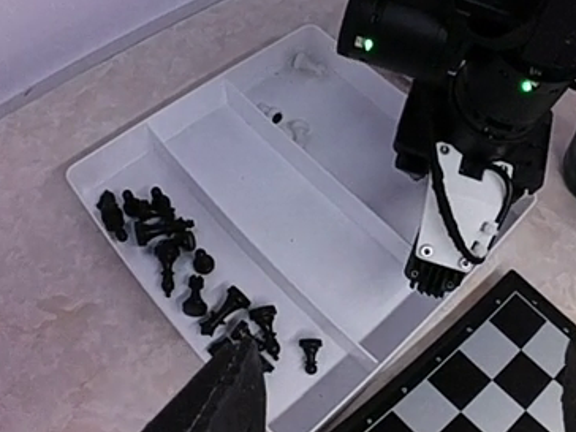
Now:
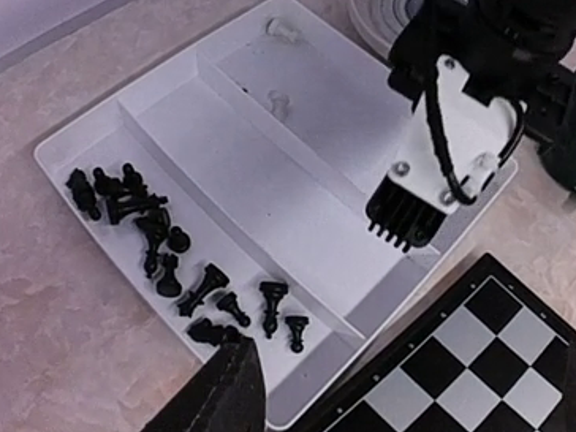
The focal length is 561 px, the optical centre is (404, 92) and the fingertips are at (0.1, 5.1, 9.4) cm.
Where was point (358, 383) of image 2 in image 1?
[387, 395]
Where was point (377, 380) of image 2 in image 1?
[405, 392]
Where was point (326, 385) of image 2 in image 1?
[338, 405]
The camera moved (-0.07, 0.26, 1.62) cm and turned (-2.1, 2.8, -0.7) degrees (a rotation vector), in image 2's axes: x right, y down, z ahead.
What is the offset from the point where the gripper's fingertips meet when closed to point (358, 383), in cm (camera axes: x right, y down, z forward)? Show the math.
Match in image 1: (387, 395)
Lens distortion: too large to triangulate
Depth by eye: about 31.3 cm
Right of the camera: about -2.9 cm
Down from the camera: about 17.9 cm
Offset = (right, down, depth) - fingertips = (-2.9, 17.9, 31.3) - (0.1, 5.1, 9.4) = (-3.0, 12.8, 21.9) cm
Between the fingers? no
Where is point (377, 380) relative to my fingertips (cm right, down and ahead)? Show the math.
Match in image 1: (405, 392)
Lens distortion: too large to triangulate
Depth by eye: about 31.6 cm
Right of the camera: about -1.7 cm
Down from the camera: about 17.8 cm
Offset = (right, down, depth) - fingertips = (-1.7, 17.8, 31.6) - (0.1, 5.1, 9.4) = (-1.8, 12.7, 22.2) cm
Between the fingers? no
